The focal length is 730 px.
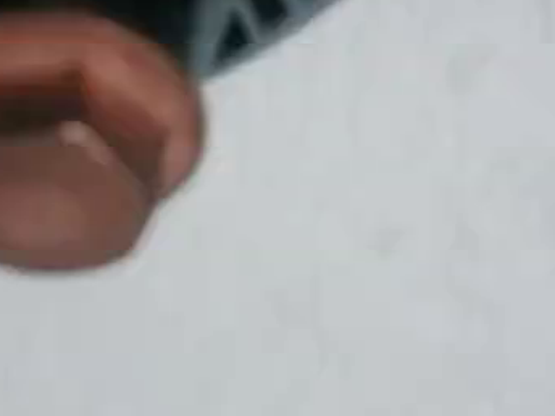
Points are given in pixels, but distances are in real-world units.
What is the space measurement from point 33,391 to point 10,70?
23.8 cm

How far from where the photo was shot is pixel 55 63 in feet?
0.163

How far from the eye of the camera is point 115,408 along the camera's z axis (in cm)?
26.2

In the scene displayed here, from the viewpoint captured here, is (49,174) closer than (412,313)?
Yes

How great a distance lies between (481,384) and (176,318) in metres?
0.114

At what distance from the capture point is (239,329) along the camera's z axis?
0.272 metres

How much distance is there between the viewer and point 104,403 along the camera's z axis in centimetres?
26.2

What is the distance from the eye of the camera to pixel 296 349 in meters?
0.269

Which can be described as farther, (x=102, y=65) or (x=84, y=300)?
(x=84, y=300)

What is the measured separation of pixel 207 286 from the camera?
27.7 cm

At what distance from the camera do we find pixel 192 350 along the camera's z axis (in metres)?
0.269

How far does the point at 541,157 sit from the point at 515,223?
1.18 inches

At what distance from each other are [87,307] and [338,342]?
0.312 feet

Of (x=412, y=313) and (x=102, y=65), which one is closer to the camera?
(x=102, y=65)

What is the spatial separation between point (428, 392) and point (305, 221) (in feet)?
0.255

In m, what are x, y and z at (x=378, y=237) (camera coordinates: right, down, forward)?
(0.039, 0.012, 0.284)

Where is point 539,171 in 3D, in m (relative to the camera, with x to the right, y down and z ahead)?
(0.104, -0.014, 0.293)

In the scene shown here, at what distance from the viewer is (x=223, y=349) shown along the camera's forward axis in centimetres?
26.9

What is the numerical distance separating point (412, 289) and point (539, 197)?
0.209 feet

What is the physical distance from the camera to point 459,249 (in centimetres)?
28.4

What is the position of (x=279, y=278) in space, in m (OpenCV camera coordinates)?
(0.001, 0.027, 0.278)
